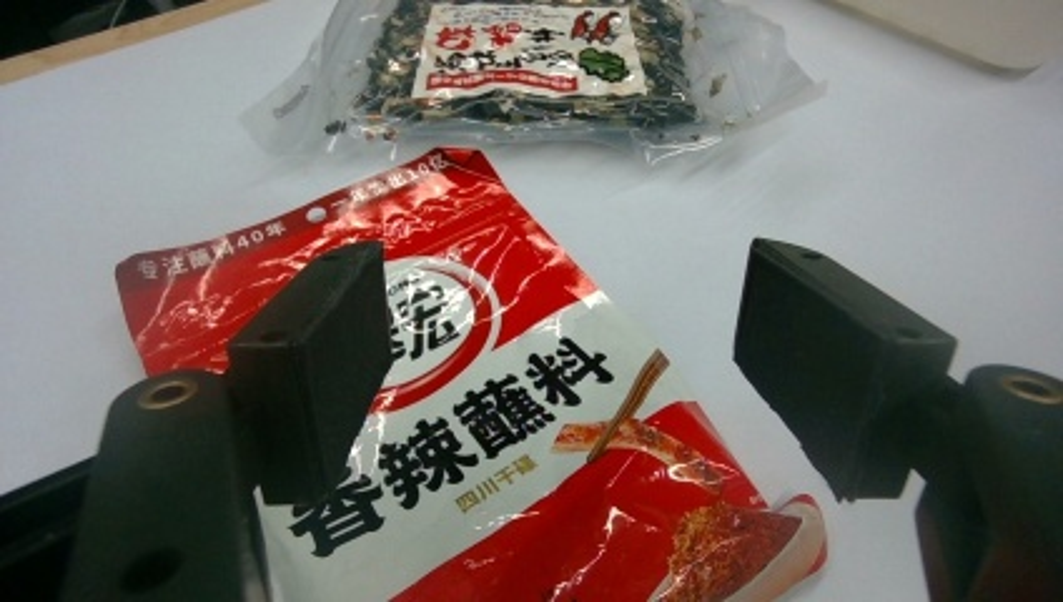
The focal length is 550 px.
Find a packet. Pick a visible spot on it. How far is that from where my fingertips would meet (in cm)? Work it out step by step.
Where the fingertips would meet: at (555, 277), depth ≈ 10.8 cm
Packet: at (640, 73), depth ≈ 28.3 cm
Forward = object depth − fingertip depth = 28.3 − 10.8 = 17.5 cm
Right of the fingertips ≈ 5.2 cm
Down from the fingertips ≈ -11.4 cm
Total distance = √(forward² + right² + down²) = √(17.5² + 5.2² + (-11.4)²) = 21.5 cm
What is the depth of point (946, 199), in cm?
25.5
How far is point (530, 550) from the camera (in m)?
0.144
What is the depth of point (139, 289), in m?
0.195
